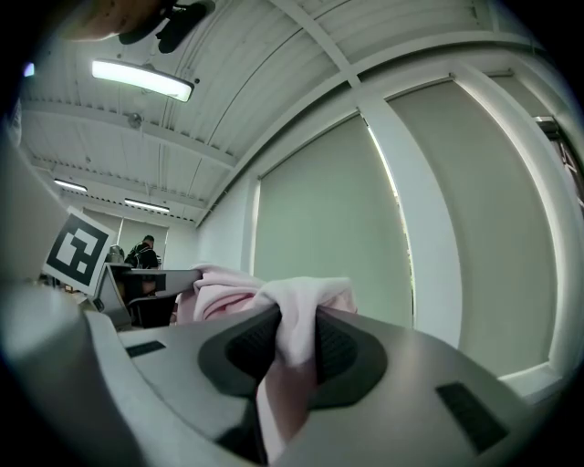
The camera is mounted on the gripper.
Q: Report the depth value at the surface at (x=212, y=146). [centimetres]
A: About 165.4 centimetres.
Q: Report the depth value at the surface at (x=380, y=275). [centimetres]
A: About 71.0 centimetres.
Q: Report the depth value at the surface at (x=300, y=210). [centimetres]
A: About 125.5 centimetres.
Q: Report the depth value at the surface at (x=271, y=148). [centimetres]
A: About 156.2 centimetres.
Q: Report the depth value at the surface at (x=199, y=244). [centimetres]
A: About 389.9 centimetres.
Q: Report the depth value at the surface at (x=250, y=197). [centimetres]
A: About 182.5 centimetres.
